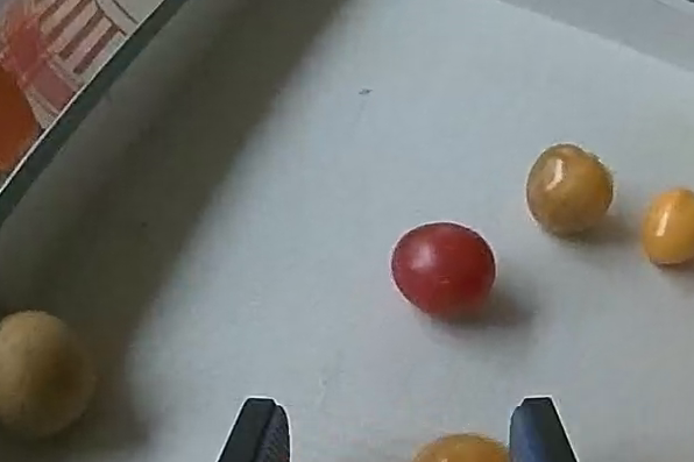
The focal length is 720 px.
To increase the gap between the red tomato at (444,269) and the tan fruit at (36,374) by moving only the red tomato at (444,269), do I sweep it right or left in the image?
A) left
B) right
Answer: B
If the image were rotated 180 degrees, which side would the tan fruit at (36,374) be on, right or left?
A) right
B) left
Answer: A
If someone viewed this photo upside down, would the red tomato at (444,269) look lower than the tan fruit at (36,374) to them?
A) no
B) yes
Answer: B
